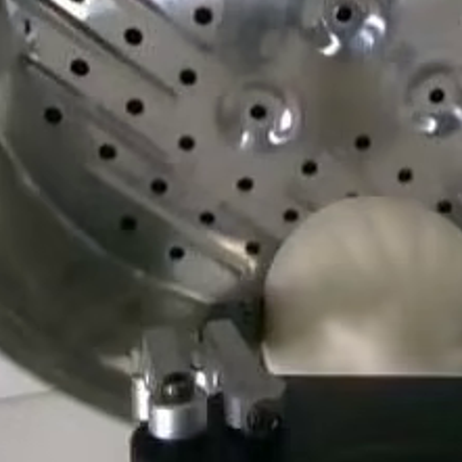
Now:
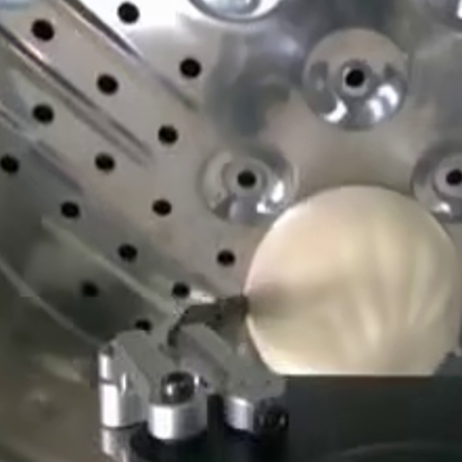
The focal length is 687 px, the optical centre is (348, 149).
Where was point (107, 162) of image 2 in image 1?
[137, 106]
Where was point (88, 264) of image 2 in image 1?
[125, 200]
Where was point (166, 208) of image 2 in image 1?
[189, 143]
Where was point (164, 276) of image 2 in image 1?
[191, 206]
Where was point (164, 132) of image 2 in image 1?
[184, 75]
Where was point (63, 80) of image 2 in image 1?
[95, 36]
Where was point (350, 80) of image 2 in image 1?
[340, 16]
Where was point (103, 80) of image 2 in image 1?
[129, 33]
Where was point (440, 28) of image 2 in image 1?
out of view
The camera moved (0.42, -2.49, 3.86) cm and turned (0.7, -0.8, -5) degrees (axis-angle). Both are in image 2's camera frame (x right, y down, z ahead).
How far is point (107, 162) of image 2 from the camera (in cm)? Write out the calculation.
Same point in image 1: (137, 106)
Lens distortion: small
With the camera's turn undone = (137, 106) rotated by (-0.7, 0.8, 5) degrees = (152, 97)
Disparity in y = 97 - 162 = -65 px
Pixels from centre = 97 - 149 = -52 px
Depth = (focal length · move down - pixels from centre · move ahead) / disparity = (687 · (-2.49) - (-52) · 3.86) / (-65) = (-1710.63 - (-200.72)) / (-65) = -1509.91 / (-65) = 23.2 cm
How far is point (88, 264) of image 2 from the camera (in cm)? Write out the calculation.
Same point in image 1: (125, 200)
Lens distortion: small
With the camera's turn undone = (125, 200) rotated by (-0.7, 0.8, 5) degrees = (131, 189)
Disparity in y = 189 - 264 = -75 px
Pixels from centre = 189 - 149 = 40 px
Depth = (focal length · move down - pixels from centre · move ahead) / disparity = (687 · (-2.49) - 40 · 3.86) / (-75) = (-1710.63 - 154.4) / (-75) = -1865.03 / (-75) = 24.9 cm
